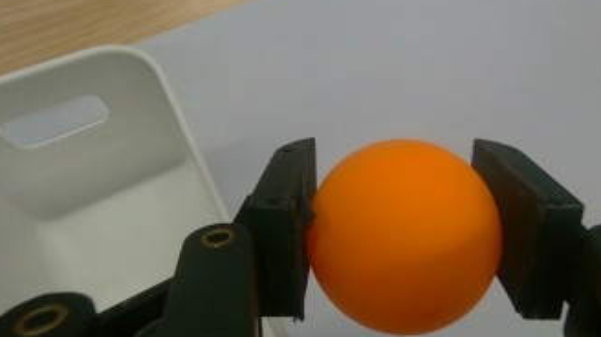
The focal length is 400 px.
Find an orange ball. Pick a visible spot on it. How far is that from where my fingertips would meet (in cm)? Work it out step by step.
Where the fingertips would meet: pixel (389, 173), depth ~ 11.2 cm
Orange ball: pixel (405, 231), depth ~ 8.0 cm
Forward = object depth - fingertip depth = 8.0 - 11.2 = -3.2 cm
Right of the fingertips ~ 0.1 cm
Down from the fingertips ~ 1.1 cm
Distance = sqrt(forward**2 + right**2 + down**2) = sqrt((-3.2)**2 + 0.1**2 + 1.1**2) = 3.4 cm
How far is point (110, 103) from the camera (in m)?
0.18
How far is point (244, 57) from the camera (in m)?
0.28
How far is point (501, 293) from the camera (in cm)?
24.2
